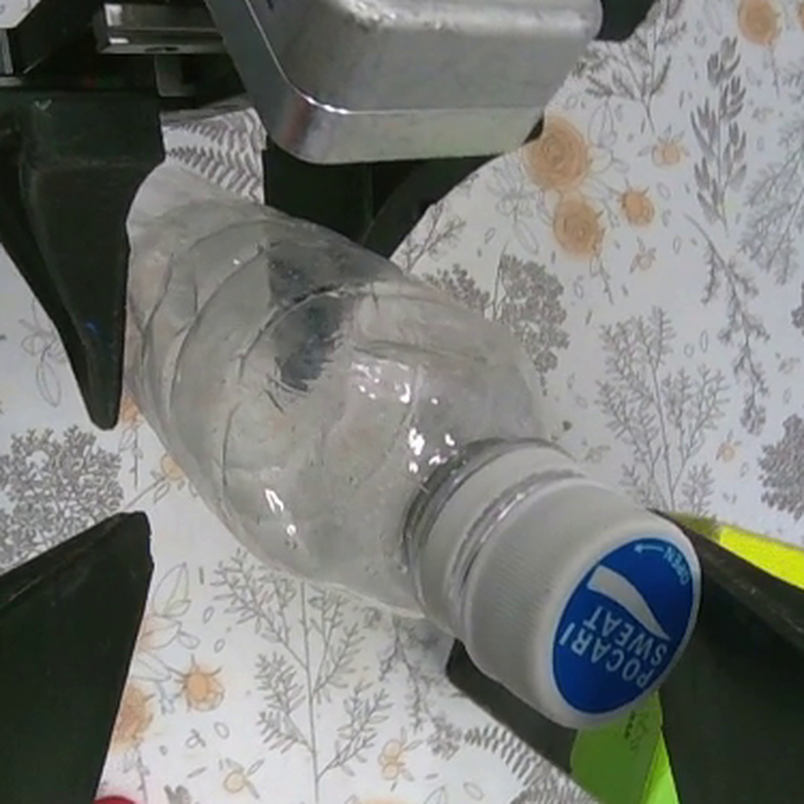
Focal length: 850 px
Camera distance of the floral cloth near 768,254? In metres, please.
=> 0.484
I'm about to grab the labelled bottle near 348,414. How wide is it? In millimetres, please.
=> 53
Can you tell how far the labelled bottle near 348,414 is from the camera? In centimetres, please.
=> 13.1
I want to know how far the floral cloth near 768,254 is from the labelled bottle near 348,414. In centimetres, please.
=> 42.9
